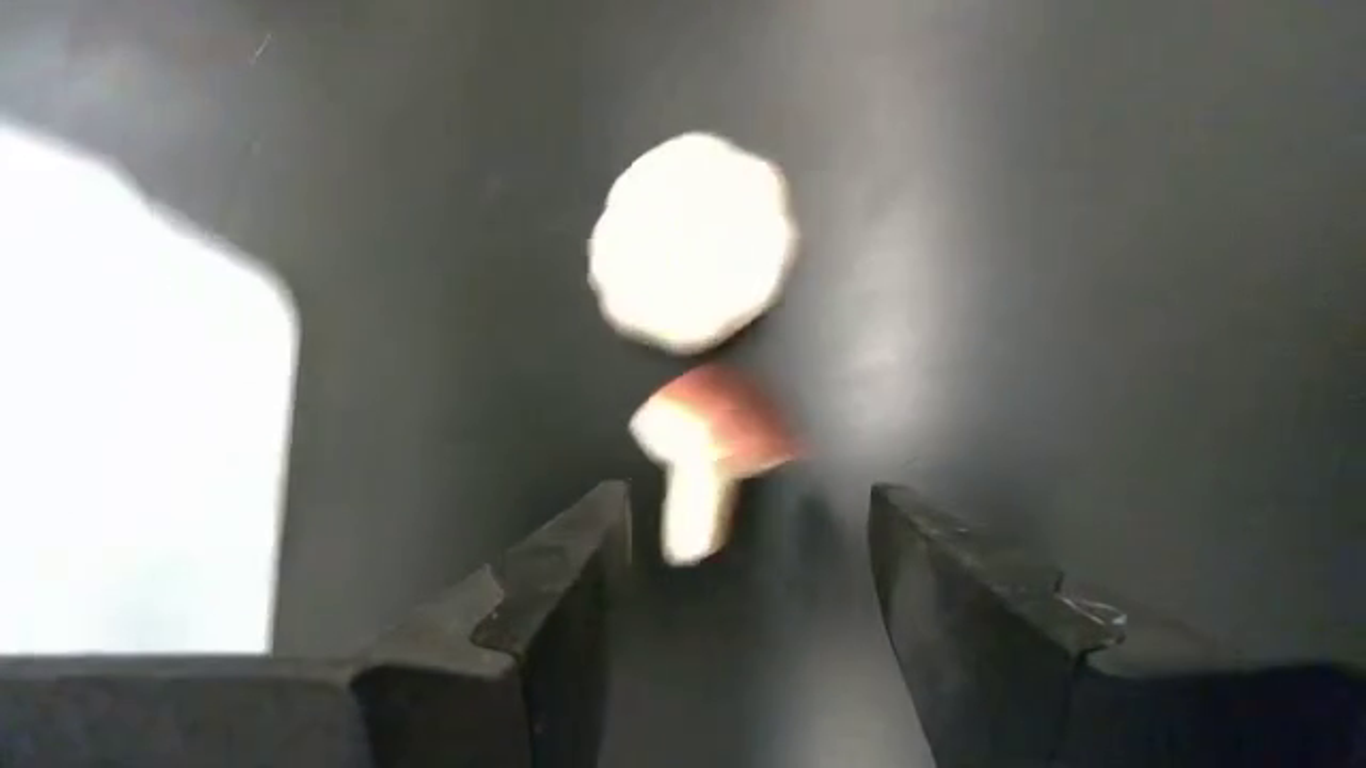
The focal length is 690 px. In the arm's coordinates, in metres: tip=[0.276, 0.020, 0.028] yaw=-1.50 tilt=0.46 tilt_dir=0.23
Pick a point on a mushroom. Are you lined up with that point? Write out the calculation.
Mushroom: pixel (705, 459)
Going straight down, the gripper lands at: (751, 499)
Offset right in the image ~ -0.008 m
Offset up in the image ~ 0.009 m
Image right, in the arm's axes = (cos(yaw), sin(yaw)) = (cos(-1.50), sin(-1.50)) = (0.071, -0.997)
Image up, in the arm's axes = (-sin(yaw), cos(yaw)) = (0.997, 0.071)
Move = offset right * image right + offset up * image up = -0.008 * (0.071, -0.997) + 0.009 * (0.997, 0.071) = (0.008, 0.009) m
New position = tip + move = (0.276, 0.020) + (0.008, 0.009) = (0.284, 0.029) m
Distance to move = sqrt(0.008**2 + 0.009**2) = 0.012 m
Lined up (within 0.02 m)? 0.012 < 0.02, so yes
